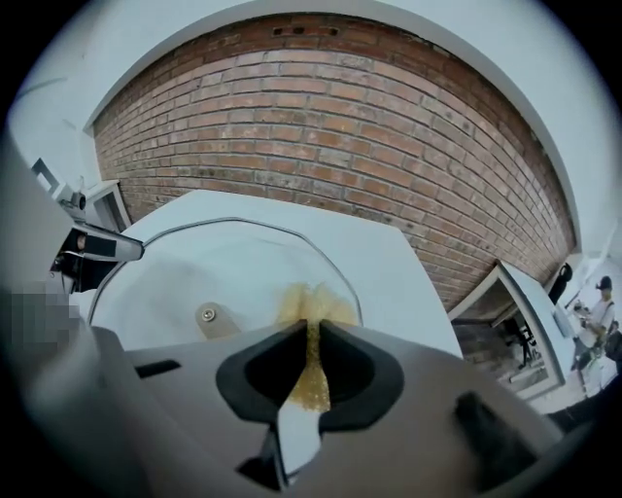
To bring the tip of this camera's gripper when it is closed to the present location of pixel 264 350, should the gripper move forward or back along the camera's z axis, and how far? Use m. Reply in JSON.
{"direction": "back", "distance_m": 0.044}

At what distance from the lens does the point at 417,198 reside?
1.623 feet

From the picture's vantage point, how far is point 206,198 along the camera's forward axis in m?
0.43

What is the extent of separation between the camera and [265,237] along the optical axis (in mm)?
313

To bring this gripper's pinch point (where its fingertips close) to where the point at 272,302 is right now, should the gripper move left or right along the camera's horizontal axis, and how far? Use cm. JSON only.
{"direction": "left", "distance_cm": 5.3}

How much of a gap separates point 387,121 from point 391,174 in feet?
0.61

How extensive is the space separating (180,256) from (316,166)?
49.3 centimetres

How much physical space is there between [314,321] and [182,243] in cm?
32.4

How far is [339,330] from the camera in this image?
0.295 ft

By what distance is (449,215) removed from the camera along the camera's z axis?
0.50 meters

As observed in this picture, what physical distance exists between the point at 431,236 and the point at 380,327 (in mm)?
610

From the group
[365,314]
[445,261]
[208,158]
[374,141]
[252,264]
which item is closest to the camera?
[365,314]

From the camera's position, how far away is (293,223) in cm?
38.2

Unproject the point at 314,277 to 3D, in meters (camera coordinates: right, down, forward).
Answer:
(0.001, 0.050, 0.251)

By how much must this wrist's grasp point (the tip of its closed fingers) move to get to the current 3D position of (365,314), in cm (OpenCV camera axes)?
(8.8, 5.0, 10.4)

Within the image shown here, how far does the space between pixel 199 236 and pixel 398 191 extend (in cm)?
64.7

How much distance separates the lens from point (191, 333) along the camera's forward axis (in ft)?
0.47

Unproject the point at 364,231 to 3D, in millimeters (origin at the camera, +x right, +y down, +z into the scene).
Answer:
(150, -52, 415)

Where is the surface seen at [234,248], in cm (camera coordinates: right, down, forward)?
(-15.7, 0.0, 27.2)

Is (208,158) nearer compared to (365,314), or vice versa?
(365,314)

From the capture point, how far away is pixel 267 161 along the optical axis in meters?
0.51

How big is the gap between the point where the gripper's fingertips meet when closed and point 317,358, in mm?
35

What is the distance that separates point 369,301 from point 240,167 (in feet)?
2.15

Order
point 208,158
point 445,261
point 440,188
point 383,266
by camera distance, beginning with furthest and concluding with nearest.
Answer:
point 445,261 → point 208,158 → point 440,188 → point 383,266

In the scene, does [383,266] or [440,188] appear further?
[440,188]

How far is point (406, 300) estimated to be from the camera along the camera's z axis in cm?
23.9
